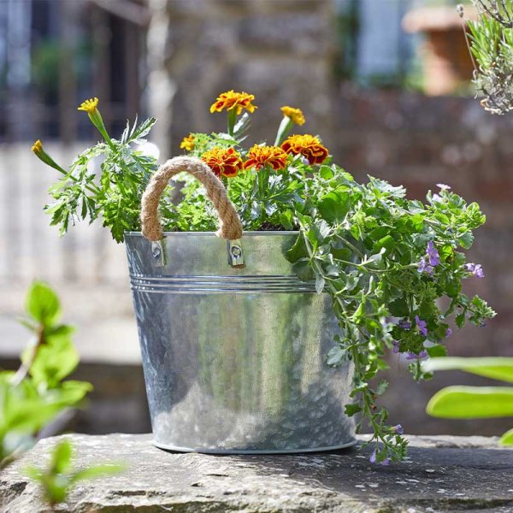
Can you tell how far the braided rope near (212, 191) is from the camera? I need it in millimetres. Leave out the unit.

1358

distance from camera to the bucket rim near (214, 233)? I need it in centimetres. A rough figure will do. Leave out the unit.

140

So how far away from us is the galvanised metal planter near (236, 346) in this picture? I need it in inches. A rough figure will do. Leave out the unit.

56

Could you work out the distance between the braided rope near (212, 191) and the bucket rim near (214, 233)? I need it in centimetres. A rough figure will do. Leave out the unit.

6

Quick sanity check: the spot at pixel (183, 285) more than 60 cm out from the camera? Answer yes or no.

Yes

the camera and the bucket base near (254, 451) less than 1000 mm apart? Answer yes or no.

No

